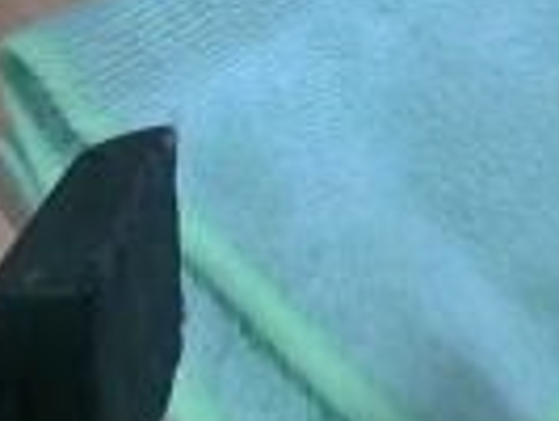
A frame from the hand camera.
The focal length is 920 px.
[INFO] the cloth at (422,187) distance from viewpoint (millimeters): 159
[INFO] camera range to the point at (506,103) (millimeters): 167
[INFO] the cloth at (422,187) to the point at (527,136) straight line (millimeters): 22
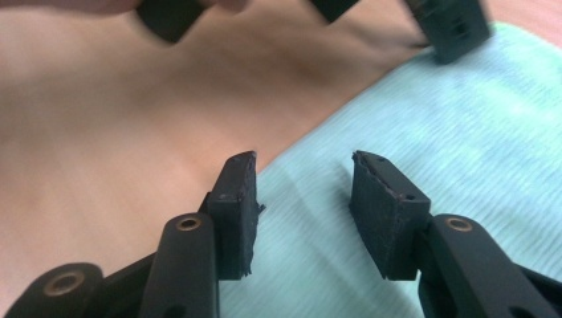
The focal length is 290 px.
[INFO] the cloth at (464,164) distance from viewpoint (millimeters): 117
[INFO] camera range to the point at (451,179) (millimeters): 114
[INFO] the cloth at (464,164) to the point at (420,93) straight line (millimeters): 40
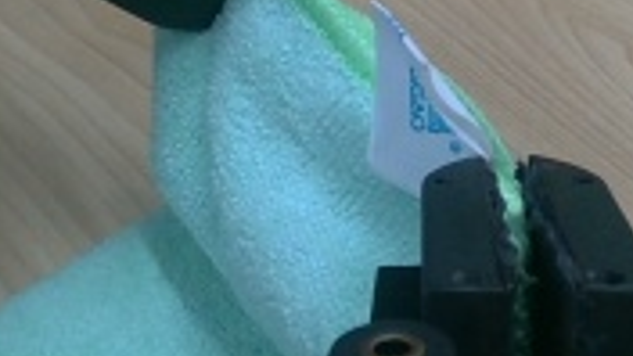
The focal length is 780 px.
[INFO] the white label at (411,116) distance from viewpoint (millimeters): 102
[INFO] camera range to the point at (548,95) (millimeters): 223
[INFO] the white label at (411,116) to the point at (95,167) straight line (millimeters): 153
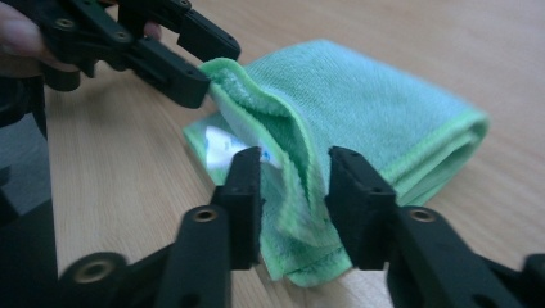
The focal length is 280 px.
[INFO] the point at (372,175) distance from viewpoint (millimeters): 79
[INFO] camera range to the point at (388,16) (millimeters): 279
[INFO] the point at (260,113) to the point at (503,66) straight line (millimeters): 189
